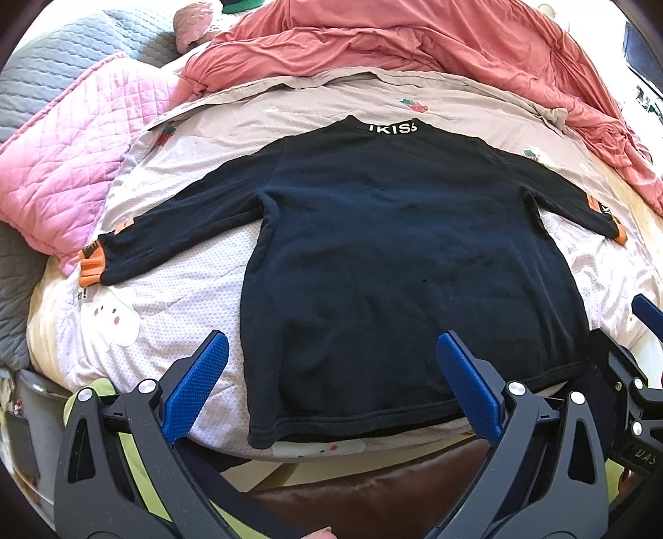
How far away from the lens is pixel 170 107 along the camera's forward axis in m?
0.509

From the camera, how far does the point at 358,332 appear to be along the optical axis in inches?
8.82

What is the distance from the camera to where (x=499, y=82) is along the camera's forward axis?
1.539ft

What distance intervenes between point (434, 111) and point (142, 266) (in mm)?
603

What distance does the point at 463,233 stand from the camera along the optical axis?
279 mm

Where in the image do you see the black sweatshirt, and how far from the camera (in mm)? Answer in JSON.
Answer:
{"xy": [398, 256], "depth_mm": 262}

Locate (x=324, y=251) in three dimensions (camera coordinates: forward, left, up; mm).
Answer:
(269, 7, 15)

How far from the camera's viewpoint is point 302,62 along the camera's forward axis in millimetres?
492

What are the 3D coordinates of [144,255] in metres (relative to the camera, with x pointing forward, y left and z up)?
(0.285, 0.258, 0.013)

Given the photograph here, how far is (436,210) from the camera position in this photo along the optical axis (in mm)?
298

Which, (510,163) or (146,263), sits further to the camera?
(510,163)

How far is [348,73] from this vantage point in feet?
1.623

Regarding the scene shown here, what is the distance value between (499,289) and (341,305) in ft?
0.580

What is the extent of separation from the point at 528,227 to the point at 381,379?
29.4cm

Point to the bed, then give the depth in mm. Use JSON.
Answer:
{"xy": [174, 291], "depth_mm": 262}

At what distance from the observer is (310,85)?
1.709 feet

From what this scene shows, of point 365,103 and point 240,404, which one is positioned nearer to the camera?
point 240,404

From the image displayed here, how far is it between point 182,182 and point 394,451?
50.2cm
